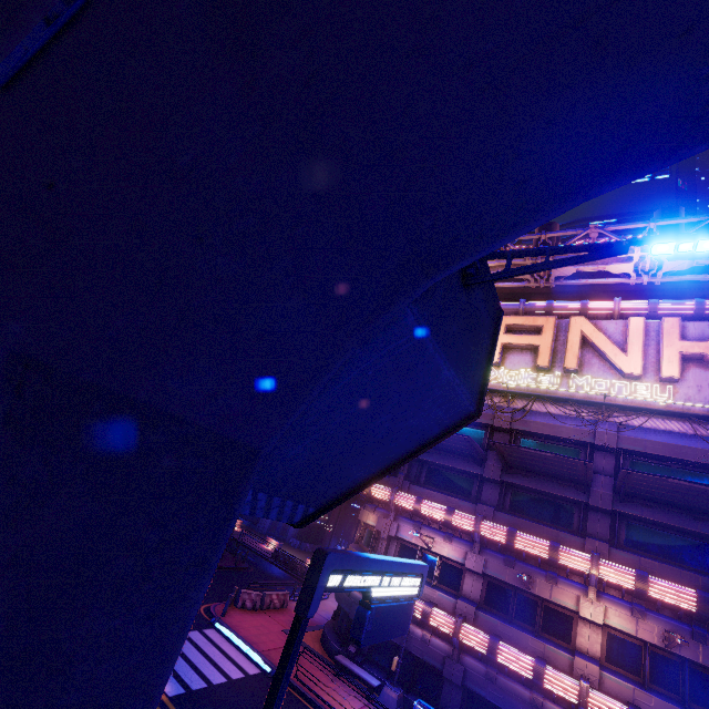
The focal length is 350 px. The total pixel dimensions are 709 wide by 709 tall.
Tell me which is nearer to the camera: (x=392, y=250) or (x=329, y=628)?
(x=392, y=250)

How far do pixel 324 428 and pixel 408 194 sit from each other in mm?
4198

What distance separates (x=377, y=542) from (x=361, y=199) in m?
22.8

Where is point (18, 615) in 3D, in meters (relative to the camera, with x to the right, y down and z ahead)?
(-1.78, 1.38, 1.88)

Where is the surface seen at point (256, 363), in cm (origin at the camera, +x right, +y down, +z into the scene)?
(-75, 7, 270)

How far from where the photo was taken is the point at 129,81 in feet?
5.20

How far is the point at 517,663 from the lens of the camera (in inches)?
595

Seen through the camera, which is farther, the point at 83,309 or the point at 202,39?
the point at 83,309

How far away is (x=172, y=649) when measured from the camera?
8.54 ft

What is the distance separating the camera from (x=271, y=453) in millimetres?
5848

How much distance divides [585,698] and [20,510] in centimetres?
2024

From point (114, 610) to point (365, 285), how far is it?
2798mm

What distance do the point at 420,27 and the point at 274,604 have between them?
1129 inches

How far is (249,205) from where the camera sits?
83.5 inches

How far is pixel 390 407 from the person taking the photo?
20.1ft

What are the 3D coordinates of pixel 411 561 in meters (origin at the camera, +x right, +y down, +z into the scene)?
(1.48, 5.37, 9.22)

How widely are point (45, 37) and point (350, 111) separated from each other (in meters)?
1.36

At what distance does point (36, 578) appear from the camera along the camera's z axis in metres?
1.93

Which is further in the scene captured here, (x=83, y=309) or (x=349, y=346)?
(x=349, y=346)

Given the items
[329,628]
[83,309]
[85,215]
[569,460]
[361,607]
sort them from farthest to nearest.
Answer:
[329,628], [569,460], [361,607], [83,309], [85,215]

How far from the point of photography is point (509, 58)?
1.99m

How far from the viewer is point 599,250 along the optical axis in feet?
17.0

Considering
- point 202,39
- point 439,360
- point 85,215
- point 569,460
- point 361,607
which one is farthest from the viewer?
point 569,460
